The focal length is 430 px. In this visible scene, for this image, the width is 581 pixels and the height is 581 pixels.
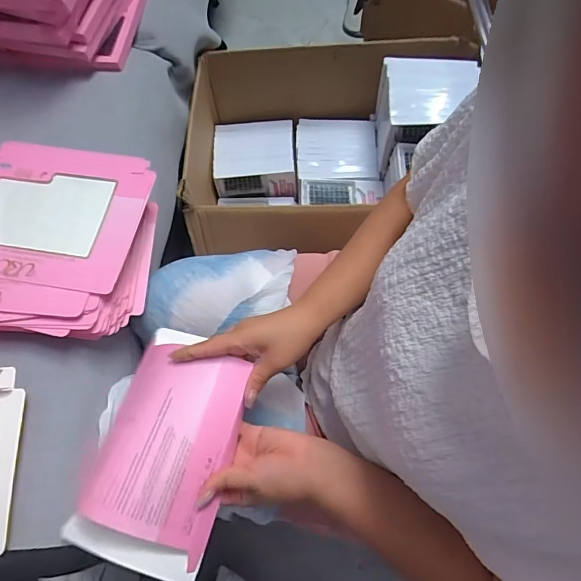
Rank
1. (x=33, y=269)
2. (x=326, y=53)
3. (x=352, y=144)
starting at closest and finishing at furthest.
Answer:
(x=33, y=269), (x=326, y=53), (x=352, y=144)

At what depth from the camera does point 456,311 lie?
0.289 m

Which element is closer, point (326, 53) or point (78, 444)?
point (78, 444)

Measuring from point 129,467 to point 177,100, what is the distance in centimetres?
64.0

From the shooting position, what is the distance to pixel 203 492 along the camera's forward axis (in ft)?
1.318

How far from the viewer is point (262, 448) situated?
0.433 m

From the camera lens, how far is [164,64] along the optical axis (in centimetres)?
73.0

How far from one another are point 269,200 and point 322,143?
0.566 feet

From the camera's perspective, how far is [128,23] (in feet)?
2.318

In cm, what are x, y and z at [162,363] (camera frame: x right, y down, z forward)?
(-13.8, 7.9, 46.6)

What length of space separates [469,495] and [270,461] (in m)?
0.207

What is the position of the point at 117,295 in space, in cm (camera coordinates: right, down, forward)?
(-20.2, 0.5, 50.2)

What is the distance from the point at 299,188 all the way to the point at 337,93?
0.211 meters

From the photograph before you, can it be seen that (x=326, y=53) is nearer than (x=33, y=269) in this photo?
No

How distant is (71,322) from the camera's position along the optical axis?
18.52 inches

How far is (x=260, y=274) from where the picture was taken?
0.555 metres

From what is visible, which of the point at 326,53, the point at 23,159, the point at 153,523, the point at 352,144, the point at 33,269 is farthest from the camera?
the point at 352,144

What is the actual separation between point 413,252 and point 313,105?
0.714 m

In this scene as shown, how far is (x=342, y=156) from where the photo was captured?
0.923m

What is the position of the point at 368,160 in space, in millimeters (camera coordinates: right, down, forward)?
(169, -281, 912)

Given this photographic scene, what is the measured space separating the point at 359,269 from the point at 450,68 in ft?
1.850

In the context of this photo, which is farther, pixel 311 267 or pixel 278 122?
pixel 278 122

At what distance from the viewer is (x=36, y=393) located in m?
0.488
